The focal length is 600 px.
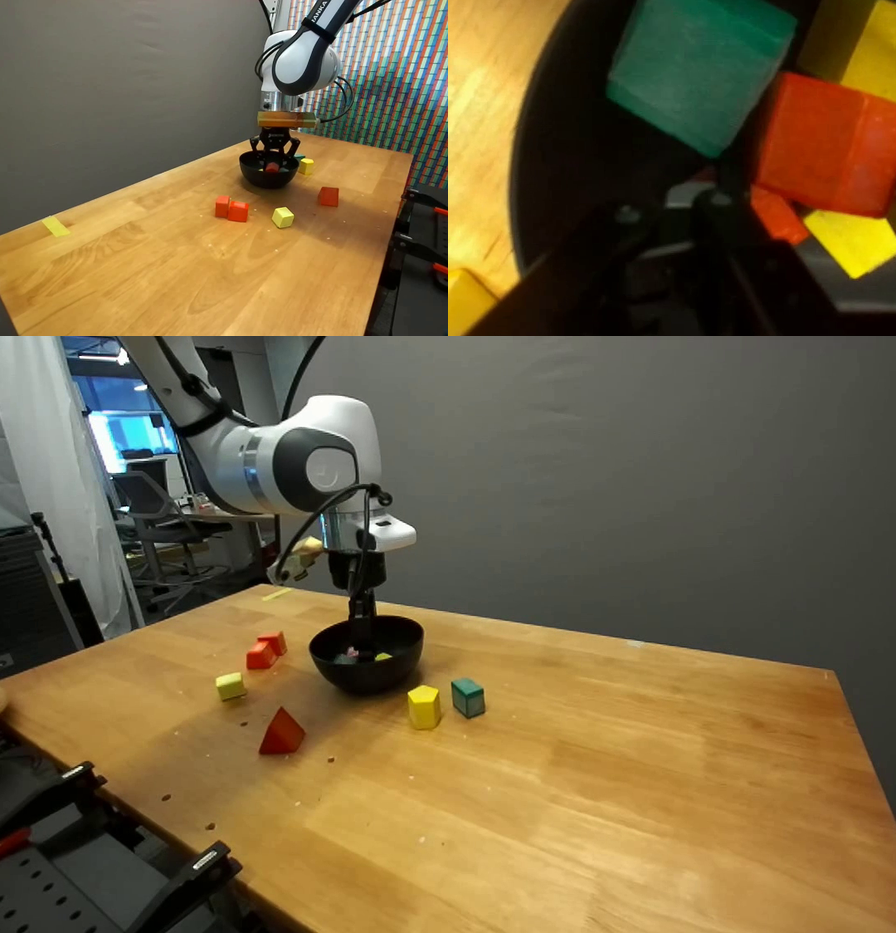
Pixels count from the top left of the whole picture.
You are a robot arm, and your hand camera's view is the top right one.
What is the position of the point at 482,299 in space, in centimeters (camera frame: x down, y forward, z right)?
(4.6, 22.2, -6.6)

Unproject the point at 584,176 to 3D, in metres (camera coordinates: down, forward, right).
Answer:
(0.002, 0.164, -0.023)

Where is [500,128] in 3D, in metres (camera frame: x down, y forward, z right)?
(-0.013, 0.200, -0.055)

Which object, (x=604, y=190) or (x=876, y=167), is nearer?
(x=876, y=167)

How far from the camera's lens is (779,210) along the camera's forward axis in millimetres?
178

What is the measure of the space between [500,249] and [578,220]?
2.74 inches

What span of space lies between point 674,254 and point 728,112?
46mm

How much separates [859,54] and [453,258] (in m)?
0.156

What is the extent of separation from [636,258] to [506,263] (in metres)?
0.122

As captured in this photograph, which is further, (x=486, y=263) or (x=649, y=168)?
(x=486, y=263)

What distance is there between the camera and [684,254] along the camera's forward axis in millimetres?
119

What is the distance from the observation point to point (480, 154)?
205mm

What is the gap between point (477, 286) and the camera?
223 mm

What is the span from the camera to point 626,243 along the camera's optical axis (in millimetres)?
111

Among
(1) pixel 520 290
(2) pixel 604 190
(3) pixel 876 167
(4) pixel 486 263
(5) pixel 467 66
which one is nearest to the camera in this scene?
(1) pixel 520 290

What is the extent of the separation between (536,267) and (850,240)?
0.108 meters

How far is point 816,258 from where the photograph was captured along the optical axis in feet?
0.668

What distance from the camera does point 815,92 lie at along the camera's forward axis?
145mm

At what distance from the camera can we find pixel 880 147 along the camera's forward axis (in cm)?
14.5

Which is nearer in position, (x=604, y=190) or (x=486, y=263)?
(x=604, y=190)

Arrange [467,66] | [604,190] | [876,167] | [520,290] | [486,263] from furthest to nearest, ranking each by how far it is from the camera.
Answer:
[486,263] → [467,66] → [604,190] → [876,167] → [520,290]

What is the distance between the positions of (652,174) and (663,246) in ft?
0.223

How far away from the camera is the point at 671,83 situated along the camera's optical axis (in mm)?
149
